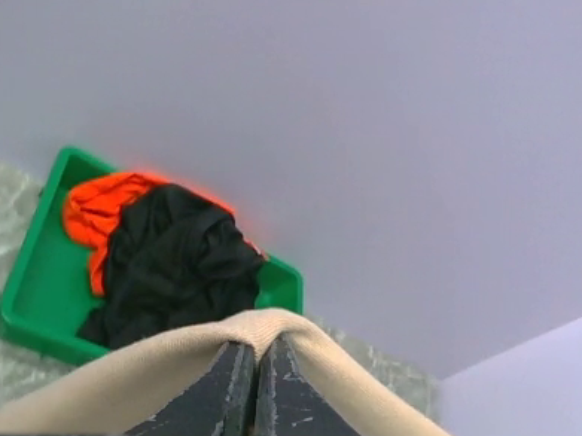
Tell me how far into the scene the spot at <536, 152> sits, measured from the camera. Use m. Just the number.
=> 0.694
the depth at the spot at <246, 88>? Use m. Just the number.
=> 0.635
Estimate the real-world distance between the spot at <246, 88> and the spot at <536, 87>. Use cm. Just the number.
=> 30.8
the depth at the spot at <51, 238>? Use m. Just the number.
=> 0.668
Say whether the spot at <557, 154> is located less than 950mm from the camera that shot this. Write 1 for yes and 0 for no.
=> 1
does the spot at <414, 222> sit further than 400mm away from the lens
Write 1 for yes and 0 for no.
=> 1
